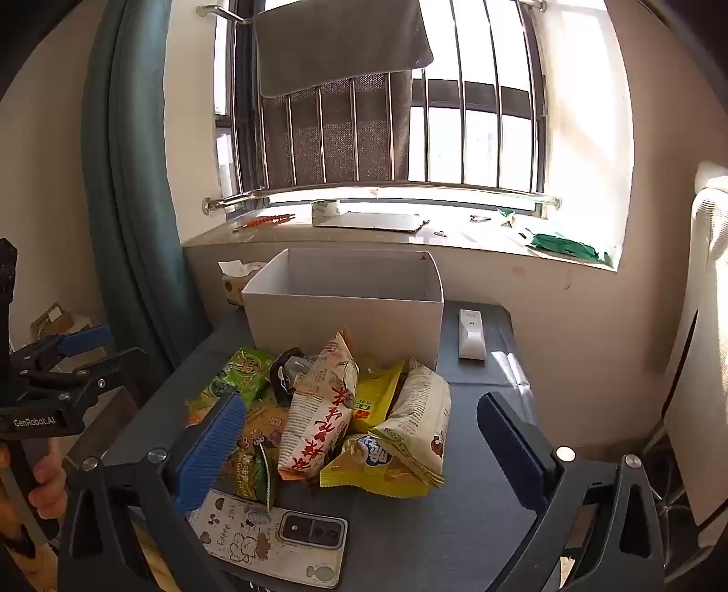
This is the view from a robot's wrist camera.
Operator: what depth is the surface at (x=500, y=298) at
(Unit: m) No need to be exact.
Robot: about 0.56 m
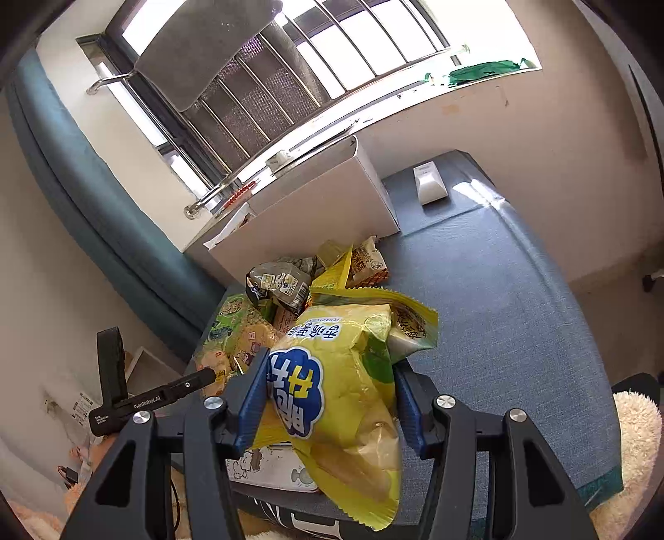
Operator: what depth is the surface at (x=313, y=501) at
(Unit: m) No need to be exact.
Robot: about 0.14 m
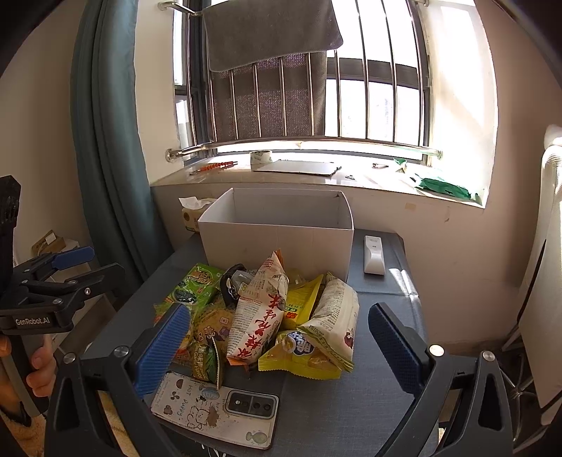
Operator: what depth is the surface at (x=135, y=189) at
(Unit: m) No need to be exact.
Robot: about 0.62 m
